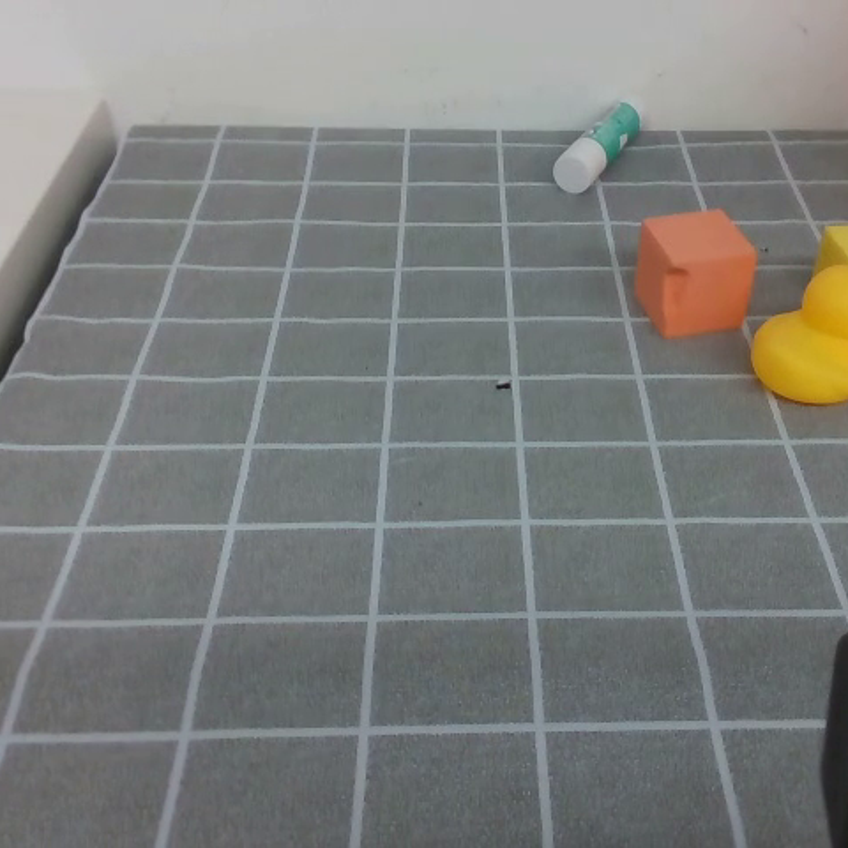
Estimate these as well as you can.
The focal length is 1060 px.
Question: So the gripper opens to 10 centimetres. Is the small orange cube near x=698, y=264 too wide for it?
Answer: no

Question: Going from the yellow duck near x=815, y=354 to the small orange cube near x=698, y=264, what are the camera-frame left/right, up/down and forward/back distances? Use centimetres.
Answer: left: 4.0, up: 3.8, forward: 2.1

